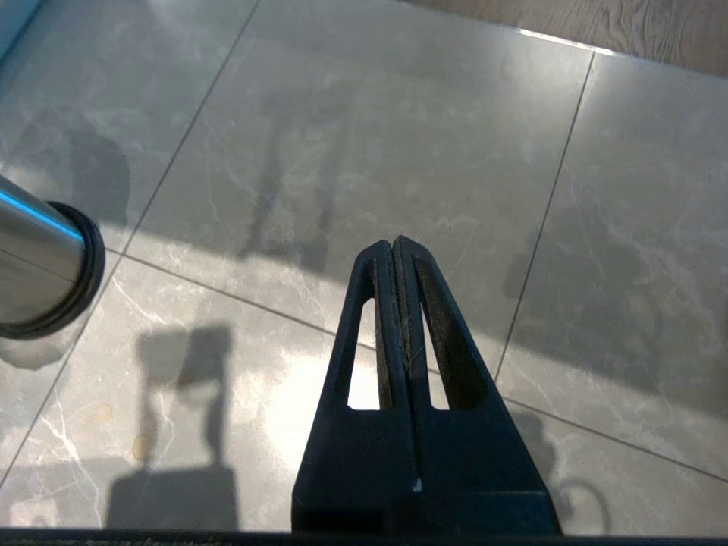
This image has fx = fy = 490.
(1) i need the depth for the surface at [140, 274]
Solution: 73.3 centimeters
(2) Quick check: how far is the surface at [140, 274] from the surface at [723, 494]?
Solution: 83.9 centimeters
(3) Of the two, the surface at [723, 494] and the surface at [466, 67], which one is farther back?
Solution: the surface at [466, 67]
(4) Tell me if the surface at [566, 264] is nearer to the camera than 100 centimeters. Write 1 for yes and 0 for no.
Solution: 1
(5) distance from camera to the surface at [431, 161]?
Solution: 75.6 centimeters
(6) what is distance of the surface at [520, 374] to the camera
Solution: 64.8 centimeters
(7) Give me the depth of the surface at [567, 387].
Solution: 63.8 centimeters
